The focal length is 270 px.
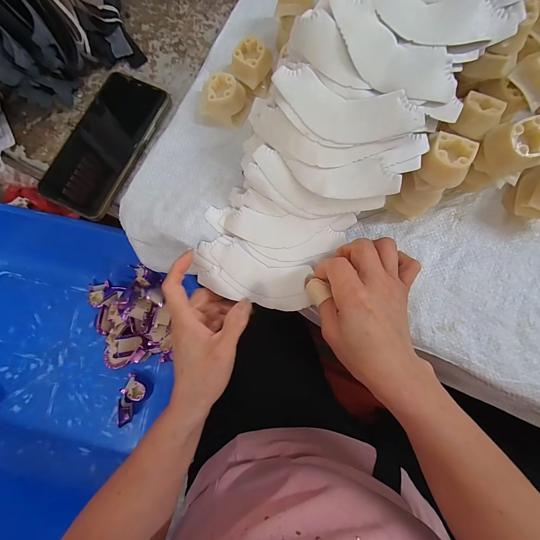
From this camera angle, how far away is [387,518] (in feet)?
0.782

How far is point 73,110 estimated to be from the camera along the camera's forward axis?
312 mm

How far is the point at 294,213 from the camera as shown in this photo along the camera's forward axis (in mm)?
256

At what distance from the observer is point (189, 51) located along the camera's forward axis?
12.63 inches

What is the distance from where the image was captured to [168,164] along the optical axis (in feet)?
0.958

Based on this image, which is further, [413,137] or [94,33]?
[94,33]

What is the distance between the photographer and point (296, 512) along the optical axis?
0.223m

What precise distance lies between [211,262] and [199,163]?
112mm

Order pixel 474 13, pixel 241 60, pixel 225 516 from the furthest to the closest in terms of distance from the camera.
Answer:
pixel 241 60 → pixel 225 516 → pixel 474 13

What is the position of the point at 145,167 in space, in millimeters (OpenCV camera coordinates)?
(-135, -110, 290)

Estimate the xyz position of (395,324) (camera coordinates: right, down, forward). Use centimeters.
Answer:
(9.7, 4.2, 20.8)

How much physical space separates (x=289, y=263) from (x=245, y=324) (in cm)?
7.3

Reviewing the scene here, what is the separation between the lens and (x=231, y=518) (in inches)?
9.71

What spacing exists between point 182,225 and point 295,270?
12.5 cm

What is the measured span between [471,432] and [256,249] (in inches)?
9.04

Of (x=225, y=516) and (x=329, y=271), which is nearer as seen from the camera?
(x=329, y=271)

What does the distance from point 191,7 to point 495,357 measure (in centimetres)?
51.6

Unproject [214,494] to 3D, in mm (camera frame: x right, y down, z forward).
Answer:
(-57, 233, 280)

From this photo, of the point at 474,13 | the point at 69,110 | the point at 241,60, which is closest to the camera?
the point at 474,13

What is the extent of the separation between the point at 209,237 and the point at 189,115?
0.479 ft

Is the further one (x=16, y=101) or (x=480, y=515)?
(x=16, y=101)

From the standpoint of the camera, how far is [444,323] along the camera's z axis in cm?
26.0

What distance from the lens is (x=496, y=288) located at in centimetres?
26.4
